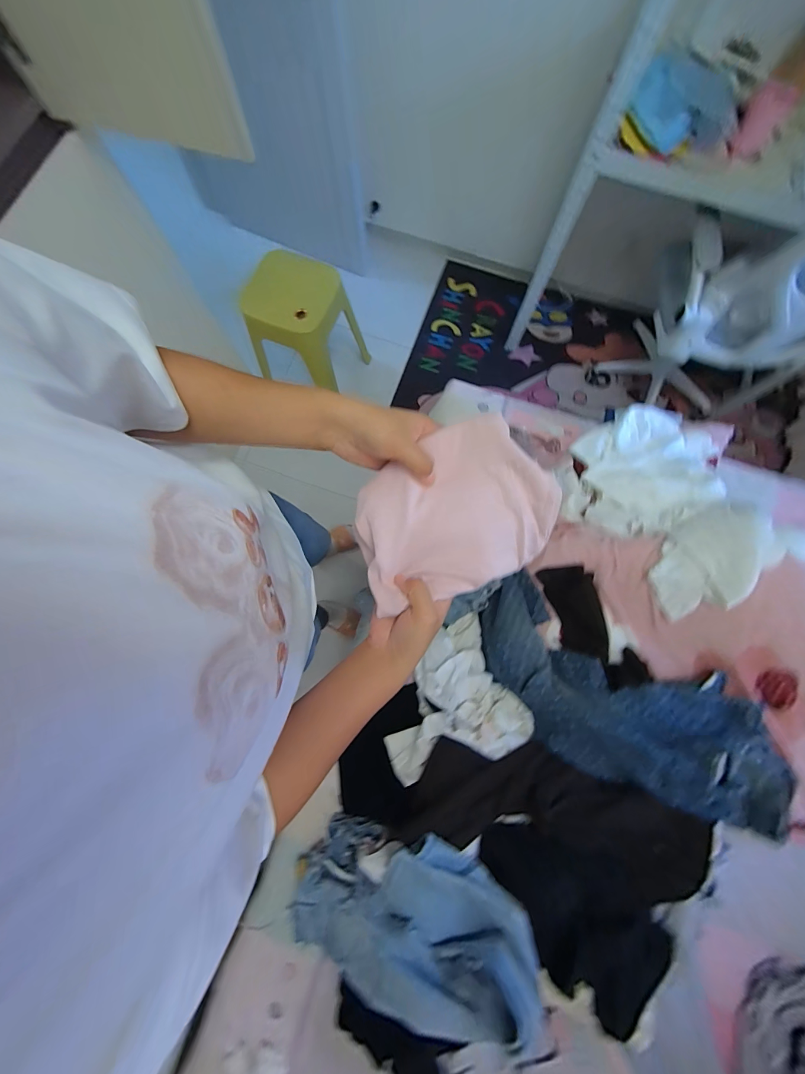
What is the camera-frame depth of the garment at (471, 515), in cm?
37.7
